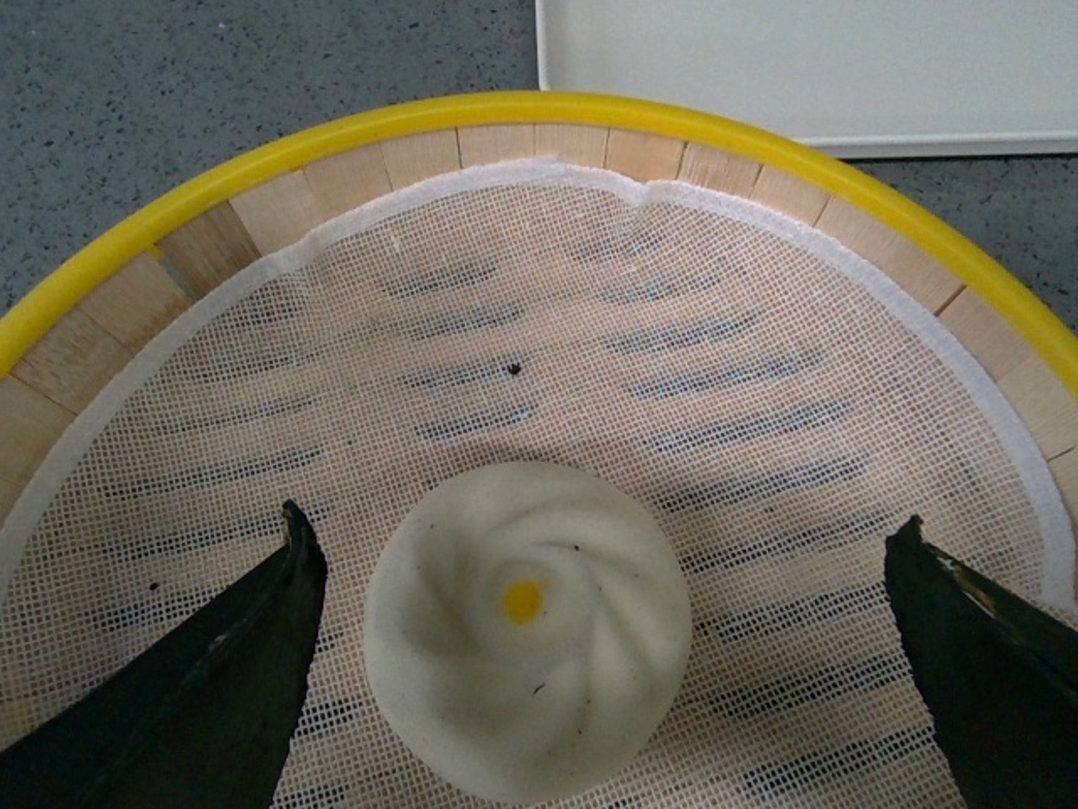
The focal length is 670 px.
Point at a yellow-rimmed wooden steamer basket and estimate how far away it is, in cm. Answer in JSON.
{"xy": [780, 717], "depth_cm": 12.5}
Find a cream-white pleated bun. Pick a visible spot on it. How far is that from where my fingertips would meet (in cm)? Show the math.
Where the fingertips would meet: pixel (597, 556), depth ≈ 10.2 cm
Cream-white pleated bun: pixel (529, 624), depth ≈ 10.0 cm
Ahead = object depth - fingertip depth = 10.0 - 10.2 = -0.2 cm
Right of the fingertips ≈ -1.0 cm
Down from the fingertips ≈ 1.0 cm
Total distance = sqrt(ahead^2 + right^2 + down^2) = sqrt((-0.2)^2 + (-1.0)^2 + 1.0^2) = 1.4 cm
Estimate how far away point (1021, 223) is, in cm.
21.1
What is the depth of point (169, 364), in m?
0.146
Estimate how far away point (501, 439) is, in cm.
15.0
